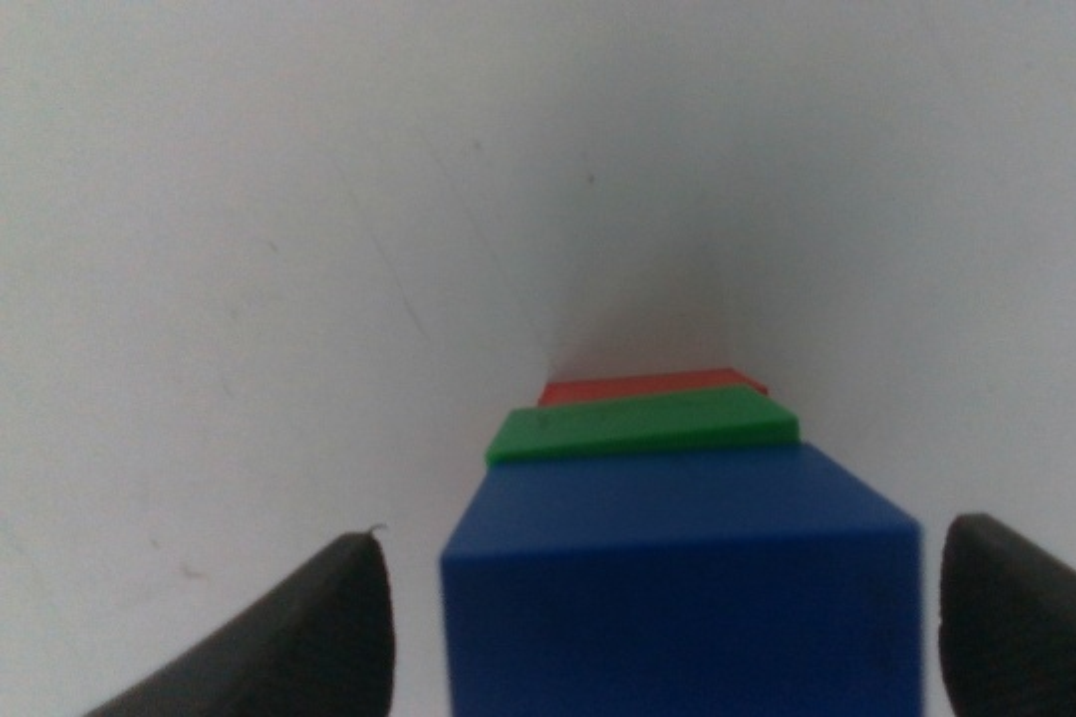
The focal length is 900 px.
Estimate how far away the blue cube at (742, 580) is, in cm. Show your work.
Actual span ~ 6.5 cm
Opposite edges: (443, 580), (919, 580)
Span in pixels = 919 - 443 = 476 px
Distance = focal length * actual span / span in pixels = 900 * 6.5 / 476 = 12.3 cm
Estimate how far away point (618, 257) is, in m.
0.23
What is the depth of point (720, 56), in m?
0.22
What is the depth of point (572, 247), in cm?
22.5
